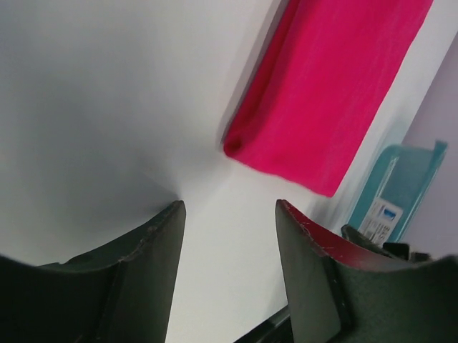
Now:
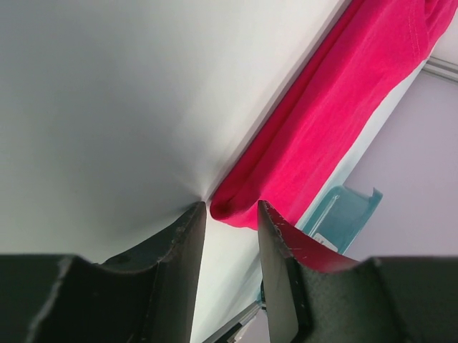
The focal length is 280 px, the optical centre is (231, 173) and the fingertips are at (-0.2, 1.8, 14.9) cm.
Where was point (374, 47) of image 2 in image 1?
out of view
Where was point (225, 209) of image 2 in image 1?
[238, 146]
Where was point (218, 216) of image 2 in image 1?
[231, 153]
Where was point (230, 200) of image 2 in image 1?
[240, 137]
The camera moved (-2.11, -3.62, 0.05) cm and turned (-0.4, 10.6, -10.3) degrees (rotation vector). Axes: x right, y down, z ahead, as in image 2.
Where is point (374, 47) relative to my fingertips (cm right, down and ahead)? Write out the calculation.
Same point in image 1: out of view, so can't triangulate
Depth by eye ≈ 20.1 cm
Right of the camera ≈ 10.4 cm
Down from the camera ≈ -9.2 cm
Offset = (right, down, depth) - fingertips = (10.4, -9.2, 20.1) - (-0.2, 1.8, 14.9) = (10.6, -11.0, 5.2) cm
Would the fingertips close on that exact spot? no
